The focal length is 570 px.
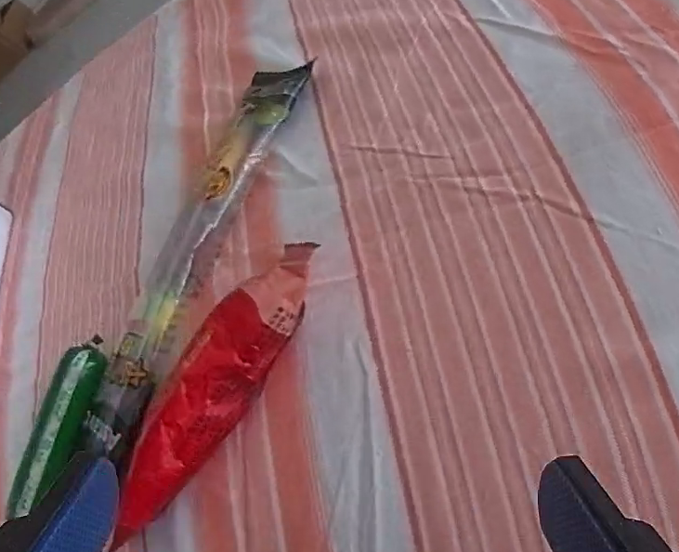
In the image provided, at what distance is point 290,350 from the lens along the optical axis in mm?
203

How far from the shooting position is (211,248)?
9.10 inches

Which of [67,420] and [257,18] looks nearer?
[67,420]

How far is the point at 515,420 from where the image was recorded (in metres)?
0.155

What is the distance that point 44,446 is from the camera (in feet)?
0.710

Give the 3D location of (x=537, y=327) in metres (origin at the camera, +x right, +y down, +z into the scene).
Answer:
(0.059, 0.015, 0.165)

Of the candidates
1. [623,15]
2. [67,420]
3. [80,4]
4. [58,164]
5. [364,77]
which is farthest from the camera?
[80,4]

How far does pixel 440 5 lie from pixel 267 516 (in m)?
0.232

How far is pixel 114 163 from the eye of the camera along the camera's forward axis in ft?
1.061

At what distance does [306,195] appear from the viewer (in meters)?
0.233

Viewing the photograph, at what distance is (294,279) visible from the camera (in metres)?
0.208

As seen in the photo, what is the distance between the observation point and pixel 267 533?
0.573 ft

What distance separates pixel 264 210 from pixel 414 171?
0.222 feet

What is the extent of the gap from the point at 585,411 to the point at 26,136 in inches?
18.27

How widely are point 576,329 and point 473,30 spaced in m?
0.144

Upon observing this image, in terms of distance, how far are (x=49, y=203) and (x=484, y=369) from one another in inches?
12.05

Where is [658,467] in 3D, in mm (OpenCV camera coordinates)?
(86, 50, 130)

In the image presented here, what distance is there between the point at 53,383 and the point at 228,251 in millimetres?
98

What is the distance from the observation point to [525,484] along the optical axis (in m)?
0.146

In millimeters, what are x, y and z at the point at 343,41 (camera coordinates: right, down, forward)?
(2, -117, 269)

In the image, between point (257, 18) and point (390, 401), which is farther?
point (257, 18)

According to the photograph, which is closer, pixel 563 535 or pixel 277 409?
pixel 563 535

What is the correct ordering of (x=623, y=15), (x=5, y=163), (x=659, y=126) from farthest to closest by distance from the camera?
(x=5, y=163) → (x=623, y=15) → (x=659, y=126)
